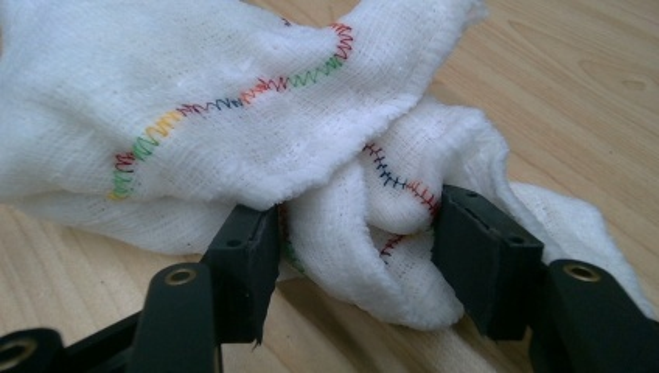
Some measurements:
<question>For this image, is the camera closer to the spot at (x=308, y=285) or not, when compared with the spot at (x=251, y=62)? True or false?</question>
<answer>false</answer>
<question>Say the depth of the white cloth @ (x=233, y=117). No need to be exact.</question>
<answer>78 millimetres</answer>
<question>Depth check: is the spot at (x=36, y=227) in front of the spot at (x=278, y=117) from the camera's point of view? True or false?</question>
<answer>false</answer>
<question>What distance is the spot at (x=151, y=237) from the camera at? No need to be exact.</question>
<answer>91 millimetres</answer>
